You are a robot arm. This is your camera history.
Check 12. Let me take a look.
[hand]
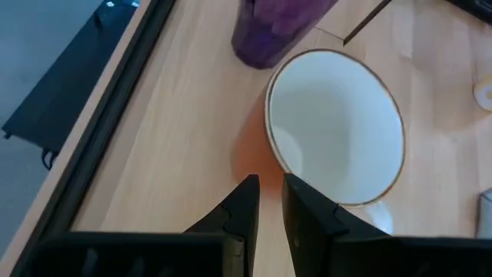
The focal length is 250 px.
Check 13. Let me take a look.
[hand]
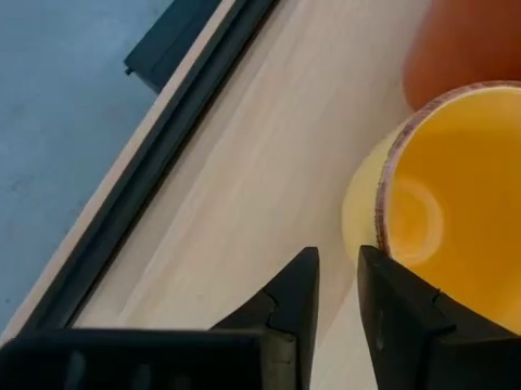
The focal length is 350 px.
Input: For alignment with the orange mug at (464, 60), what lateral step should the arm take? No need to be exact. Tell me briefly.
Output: It's 5 cm to the right.
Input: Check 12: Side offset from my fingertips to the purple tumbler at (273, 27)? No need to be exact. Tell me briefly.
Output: 1 cm to the right or so.
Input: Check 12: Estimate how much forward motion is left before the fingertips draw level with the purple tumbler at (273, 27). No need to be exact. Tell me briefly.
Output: The purple tumbler at (273, 27): 15 cm.
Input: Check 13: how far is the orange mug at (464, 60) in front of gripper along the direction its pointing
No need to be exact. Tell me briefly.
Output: About 5 cm, forward only.
